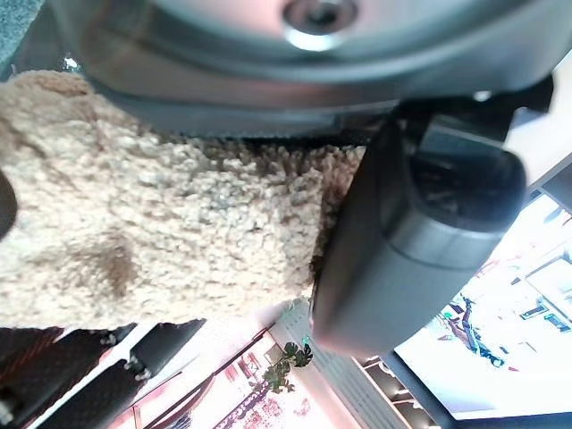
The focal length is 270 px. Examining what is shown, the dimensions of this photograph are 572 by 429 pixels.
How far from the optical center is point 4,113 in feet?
0.238

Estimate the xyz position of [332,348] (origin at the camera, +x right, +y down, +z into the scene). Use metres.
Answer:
(0.011, 0.041, 0.091)

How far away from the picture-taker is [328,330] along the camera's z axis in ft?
0.278

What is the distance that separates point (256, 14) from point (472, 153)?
0.152ft

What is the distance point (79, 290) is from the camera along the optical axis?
0.088m

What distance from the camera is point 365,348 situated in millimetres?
86

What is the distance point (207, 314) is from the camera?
0.296 ft

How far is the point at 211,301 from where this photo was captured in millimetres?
87

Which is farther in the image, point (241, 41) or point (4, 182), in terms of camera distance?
point (4, 182)

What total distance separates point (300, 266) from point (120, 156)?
6.0 centimetres

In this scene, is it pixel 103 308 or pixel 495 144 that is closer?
pixel 495 144

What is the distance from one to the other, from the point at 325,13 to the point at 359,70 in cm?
1.2

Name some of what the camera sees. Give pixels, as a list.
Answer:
- cloth [160, 231]

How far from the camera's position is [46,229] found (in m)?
0.080

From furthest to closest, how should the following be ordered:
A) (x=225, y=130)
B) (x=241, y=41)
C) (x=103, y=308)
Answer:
(x=103, y=308) → (x=225, y=130) → (x=241, y=41)

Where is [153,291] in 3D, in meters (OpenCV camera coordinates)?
(-0.046, 0.021, 0.086)

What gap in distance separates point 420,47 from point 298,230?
49mm

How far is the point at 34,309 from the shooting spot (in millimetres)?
87
